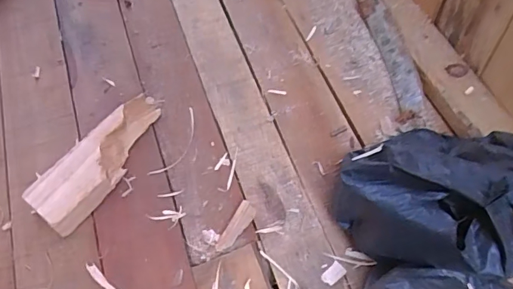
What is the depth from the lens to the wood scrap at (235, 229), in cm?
49.2
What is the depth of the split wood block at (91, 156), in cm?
51.7
